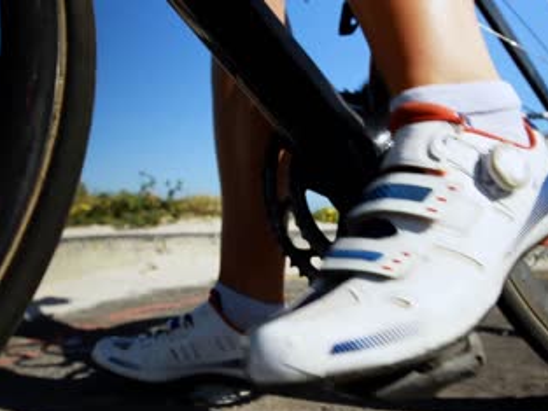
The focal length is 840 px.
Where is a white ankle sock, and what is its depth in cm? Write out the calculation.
Position in the image: (475, 105)
Edges: (398, 95), (522, 118)
Span in the image = √((522 − 398)² + (118 − 95)²) = 126 px
True span ≈ 9.2 cm
Distance = focal length × true span ÷ span in the image = 840 × 9.2 ÷ 126 = 61.3 cm
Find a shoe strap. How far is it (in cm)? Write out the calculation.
Position in the image: (370, 256)
Edges: (324, 256), (414, 254)
Span in the image = √((414 − 324)² + (256 − 254)²) = 90 px
True span ≈ 5.9 cm
Distance = focal length × true span ÷ span in the image = 840 × 5.9 ÷ 90 = 55.1 cm
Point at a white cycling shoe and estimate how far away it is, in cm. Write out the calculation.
Position in the image: (419, 250)
Edges: (265, 383), (538, 135)
Span in the image = √((538 − 265)² + (383 − 135)²) = 369 px
True span ≈ 25.1 cm
Distance = focal length × true span ÷ span in the image = 840 × 25.1 ÷ 369 = 57.1 cm
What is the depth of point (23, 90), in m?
0.507
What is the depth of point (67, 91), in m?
0.517
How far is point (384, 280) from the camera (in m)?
0.553
